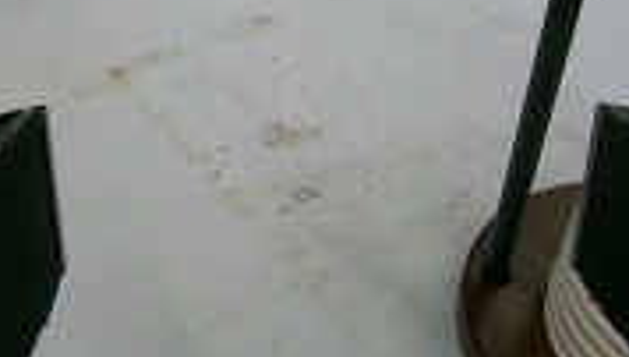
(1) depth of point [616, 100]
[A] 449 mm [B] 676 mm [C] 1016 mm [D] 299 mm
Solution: D
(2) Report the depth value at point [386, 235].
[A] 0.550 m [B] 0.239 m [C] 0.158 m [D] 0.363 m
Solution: B
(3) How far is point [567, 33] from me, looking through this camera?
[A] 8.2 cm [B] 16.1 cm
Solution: B
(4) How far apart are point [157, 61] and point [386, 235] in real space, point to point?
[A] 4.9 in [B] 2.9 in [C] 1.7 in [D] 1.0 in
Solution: A
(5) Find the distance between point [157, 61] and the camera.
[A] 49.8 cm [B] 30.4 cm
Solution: B
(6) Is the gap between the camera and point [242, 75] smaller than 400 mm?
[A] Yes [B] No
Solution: A
